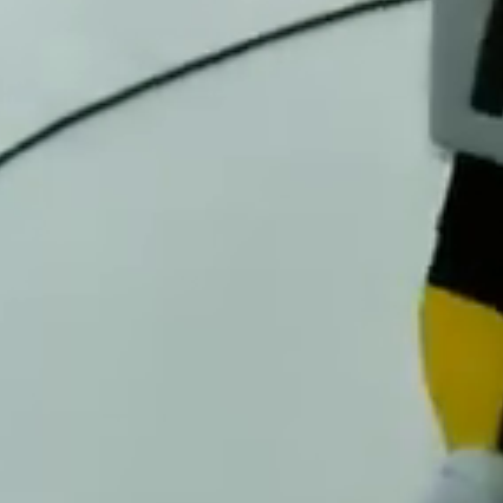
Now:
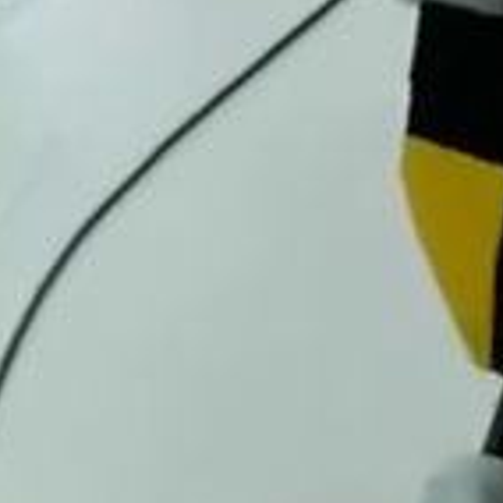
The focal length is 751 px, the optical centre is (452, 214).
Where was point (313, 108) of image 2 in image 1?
[219, 118]
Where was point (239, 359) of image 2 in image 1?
[102, 359]
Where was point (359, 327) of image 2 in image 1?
[229, 355]
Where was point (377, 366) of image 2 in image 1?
[241, 398]
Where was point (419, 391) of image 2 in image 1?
[280, 432]
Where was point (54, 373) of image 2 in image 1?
out of view
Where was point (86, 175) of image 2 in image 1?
out of view
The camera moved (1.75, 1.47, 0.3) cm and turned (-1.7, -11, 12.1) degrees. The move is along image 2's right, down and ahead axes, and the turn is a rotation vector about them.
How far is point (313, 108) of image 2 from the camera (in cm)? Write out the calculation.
In image 1: (219, 118)
Lens distortion: too large to triangulate
Depth by eye ≈ 42.0 cm
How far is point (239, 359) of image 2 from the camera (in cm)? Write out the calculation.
In image 1: (102, 359)
Lens distortion: too large to triangulate
Depth by eye ≈ 33.0 cm
